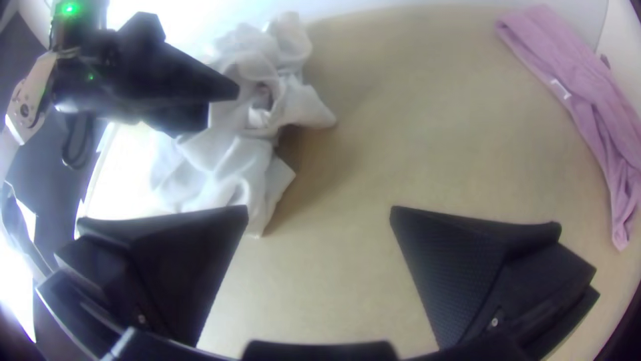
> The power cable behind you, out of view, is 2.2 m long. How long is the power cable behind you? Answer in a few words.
2.2 m
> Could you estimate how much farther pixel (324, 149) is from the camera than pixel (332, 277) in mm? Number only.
58
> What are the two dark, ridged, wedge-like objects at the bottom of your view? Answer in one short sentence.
They are the fingers of your gripper.
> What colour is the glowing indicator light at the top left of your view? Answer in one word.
Green
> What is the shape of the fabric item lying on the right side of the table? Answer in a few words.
A long, narrow strip
